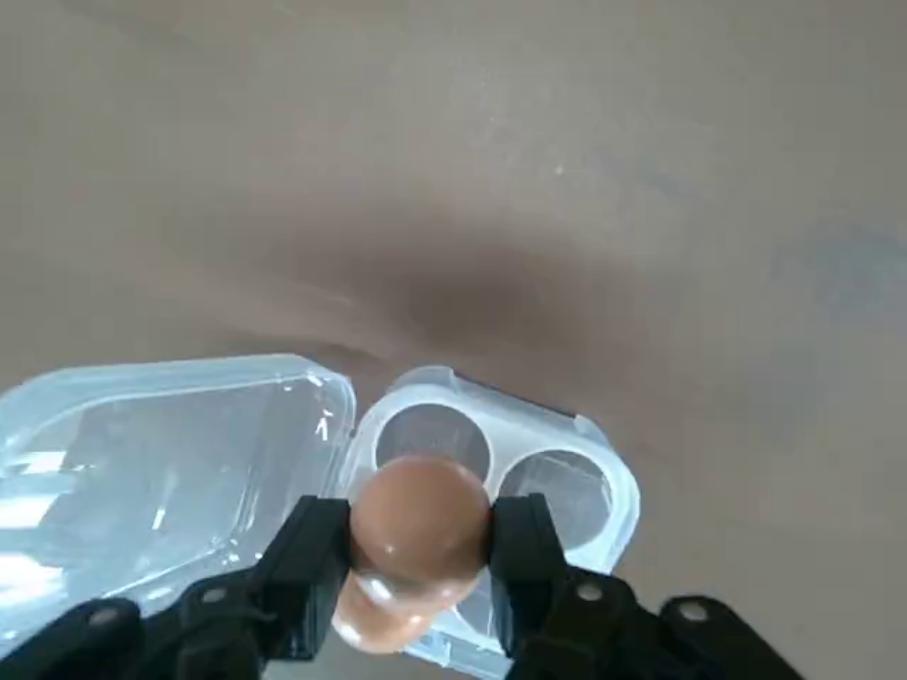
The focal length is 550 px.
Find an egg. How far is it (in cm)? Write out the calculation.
Position in the image: (420, 520)
Opposite edges: (420, 456), (420, 612)
Size in the image = 612 - 456 = 156 px
Physical size ≈ 3.7 cm
Depth = focal length · physical size / size in the image = 550 · 3.7 / 156 = 13.0 cm
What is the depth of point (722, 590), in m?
0.235
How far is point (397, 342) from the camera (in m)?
0.217
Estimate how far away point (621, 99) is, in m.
0.191
